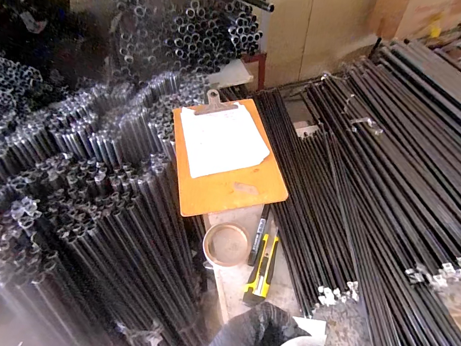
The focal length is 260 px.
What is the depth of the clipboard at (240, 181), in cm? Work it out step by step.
Endpoints: (178, 197), (285, 182)
Physical size: about 22.2 cm
Size in the image = sqrt((285 - 178)^2 + (197 - 182)^2) = 108 px
Distance = focal length * physical size / size in the image = 260 * 22.2 / 108 = 53.4 cm
